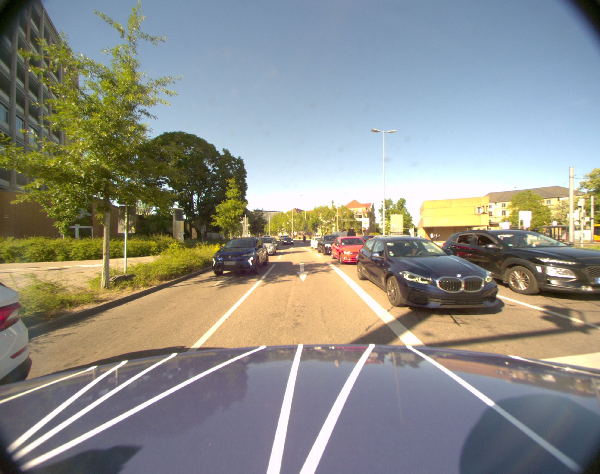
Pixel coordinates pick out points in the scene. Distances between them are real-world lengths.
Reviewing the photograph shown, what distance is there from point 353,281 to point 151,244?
16.5 meters

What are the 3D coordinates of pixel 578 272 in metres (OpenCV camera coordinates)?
(5.53, 0.66, 4.20)

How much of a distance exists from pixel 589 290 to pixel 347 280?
5.35 meters

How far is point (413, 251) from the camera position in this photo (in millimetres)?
6020

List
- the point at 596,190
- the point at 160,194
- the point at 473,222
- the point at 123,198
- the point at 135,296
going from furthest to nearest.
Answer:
the point at 596,190 → the point at 473,222 → the point at 160,194 → the point at 135,296 → the point at 123,198

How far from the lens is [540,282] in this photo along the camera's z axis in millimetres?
4501

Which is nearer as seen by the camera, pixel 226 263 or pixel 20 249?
pixel 226 263

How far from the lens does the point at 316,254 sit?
18885mm

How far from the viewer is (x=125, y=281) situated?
6.60 m

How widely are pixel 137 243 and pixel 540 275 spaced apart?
828 inches

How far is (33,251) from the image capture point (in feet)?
40.8

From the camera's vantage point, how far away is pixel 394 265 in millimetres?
4789

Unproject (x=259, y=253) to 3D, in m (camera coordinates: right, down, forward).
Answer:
(-1.92, 0.63, 9.64)

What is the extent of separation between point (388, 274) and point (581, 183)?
102 m

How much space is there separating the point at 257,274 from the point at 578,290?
8.70 m

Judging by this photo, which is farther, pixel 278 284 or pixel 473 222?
pixel 473 222

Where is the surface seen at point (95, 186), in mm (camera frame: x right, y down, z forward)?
(-5374, -1387, 5499)

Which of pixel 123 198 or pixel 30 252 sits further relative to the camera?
pixel 30 252

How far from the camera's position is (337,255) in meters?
11.7

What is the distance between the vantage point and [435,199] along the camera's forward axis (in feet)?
122

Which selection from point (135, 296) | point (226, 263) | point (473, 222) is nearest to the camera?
point (135, 296)

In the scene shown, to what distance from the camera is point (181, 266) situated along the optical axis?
8544 mm

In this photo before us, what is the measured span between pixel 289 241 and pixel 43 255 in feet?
98.2
